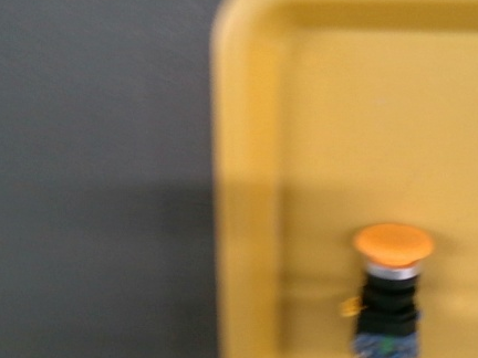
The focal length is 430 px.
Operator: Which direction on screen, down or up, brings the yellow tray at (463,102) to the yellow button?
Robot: down
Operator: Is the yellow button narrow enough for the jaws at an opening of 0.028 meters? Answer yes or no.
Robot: no
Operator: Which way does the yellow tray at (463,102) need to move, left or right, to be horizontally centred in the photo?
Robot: left
